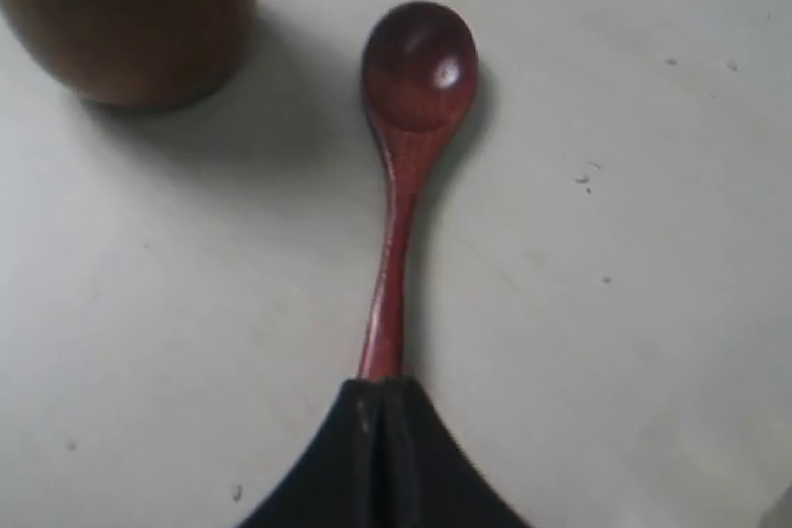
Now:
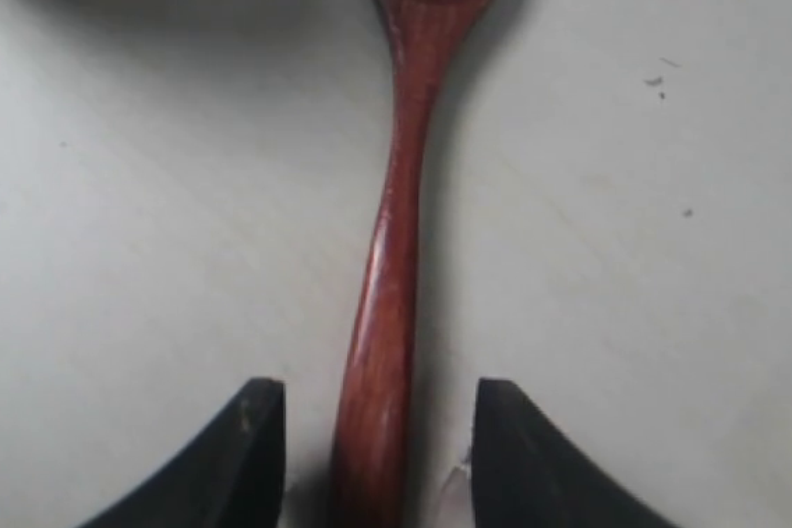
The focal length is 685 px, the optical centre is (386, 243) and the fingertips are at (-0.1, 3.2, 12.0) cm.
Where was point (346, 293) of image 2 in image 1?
[352, 350]
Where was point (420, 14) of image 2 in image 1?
[404, 140]
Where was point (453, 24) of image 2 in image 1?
[429, 147]
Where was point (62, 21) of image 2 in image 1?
[142, 154]
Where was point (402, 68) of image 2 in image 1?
[392, 182]
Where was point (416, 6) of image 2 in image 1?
[401, 134]
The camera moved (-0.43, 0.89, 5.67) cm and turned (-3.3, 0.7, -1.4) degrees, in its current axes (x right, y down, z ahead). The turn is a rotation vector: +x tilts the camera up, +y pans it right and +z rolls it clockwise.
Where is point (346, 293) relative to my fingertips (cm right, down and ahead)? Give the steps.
Match in image 1: (352, 350)
Lens distortion: small, but there's too little parallax to triangulate reliably
Depth ≈ 14.8 cm
Right of the camera = (x - centre x) × depth / focal length = (346 - 386) × 14.8 / 685 = -0.9 cm
Down from the camera = (y - centre y) × depth / focal length = (293 - 243) × 14.8 / 685 = 1.1 cm
From the fingertips = (right, down, depth) - fingertips = (-0.9, 1.1, 14.8) - (-0.1, 3.2, 12.0) = (-0.8, -2.1, 2.8) cm
Between the fingers? no
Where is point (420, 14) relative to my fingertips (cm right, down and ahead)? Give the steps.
Match in image 1: (404, 140)
Lens distortion: small
Corrected for the turn = (404, 140) rotated by (3.3, -0.7, 1.4) degrees = (399, 100)
Shift in y = 100 - 14 = 86 px
Pixels from centre = 100 - 243 = -143 px
Depth = (focal length × move down - pixels from centre × move ahead) / shift = (685 × 0.89 - (-143) × 5.67) / 86 = (609.65 - (-810.81)) / 86 = 1420.46 / 86 = 16.5 cm
Right of the camera = (x - centre x) × depth / focal length = (420 - 386) × 16.5 / 685 = 0.8 cm
Down from the camera = (y - centre y) × depth / focal length = (14 - 243) × 16.5 / 685 = -5.5 cm
From the fingertips = (right, down, depth) - fingertips = (0.8, -5.5, 16.5) - (-0.1, 3.2, 12.0) = (0.9, -8.7, 4.5) cm
Between the fingers? no
